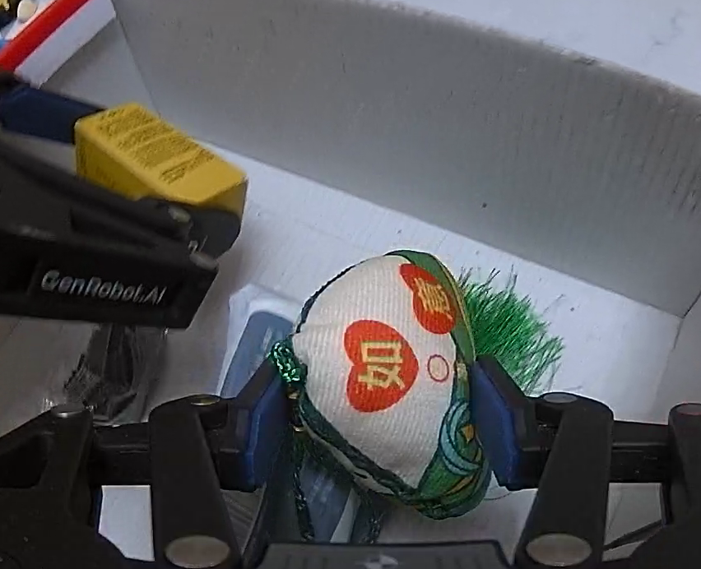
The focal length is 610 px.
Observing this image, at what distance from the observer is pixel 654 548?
56mm

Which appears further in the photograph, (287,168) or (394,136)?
(287,168)

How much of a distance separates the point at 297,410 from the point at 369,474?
23 millimetres

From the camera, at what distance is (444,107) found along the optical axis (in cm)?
20.3

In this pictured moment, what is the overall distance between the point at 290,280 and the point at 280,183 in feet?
0.172

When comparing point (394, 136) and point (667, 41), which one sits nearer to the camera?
point (394, 136)

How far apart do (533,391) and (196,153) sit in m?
0.153

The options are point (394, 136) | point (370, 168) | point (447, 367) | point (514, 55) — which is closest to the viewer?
point (447, 367)

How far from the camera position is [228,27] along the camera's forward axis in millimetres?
225

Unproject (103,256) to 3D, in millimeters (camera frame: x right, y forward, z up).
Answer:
(-52, 122, 5)

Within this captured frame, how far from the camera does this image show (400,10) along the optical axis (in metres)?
0.179

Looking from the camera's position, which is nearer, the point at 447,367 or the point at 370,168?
the point at 447,367

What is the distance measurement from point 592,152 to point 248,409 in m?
0.138

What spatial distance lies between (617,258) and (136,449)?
0.621ft

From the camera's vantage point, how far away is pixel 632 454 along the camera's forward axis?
8.6 centimetres

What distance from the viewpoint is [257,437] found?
0.100 meters

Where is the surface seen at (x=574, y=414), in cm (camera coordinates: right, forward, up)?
(3.5, 9.2, -2.1)

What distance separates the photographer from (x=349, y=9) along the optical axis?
0.620 feet

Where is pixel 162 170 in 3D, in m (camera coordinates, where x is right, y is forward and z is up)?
(-0.065, 0.204, 0.038)

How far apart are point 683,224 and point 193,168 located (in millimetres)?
169

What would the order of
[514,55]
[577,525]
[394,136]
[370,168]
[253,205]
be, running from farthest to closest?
[253,205]
[370,168]
[394,136]
[514,55]
[577,525]

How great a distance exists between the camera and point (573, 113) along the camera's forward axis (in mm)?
175

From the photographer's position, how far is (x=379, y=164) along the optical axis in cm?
24.8
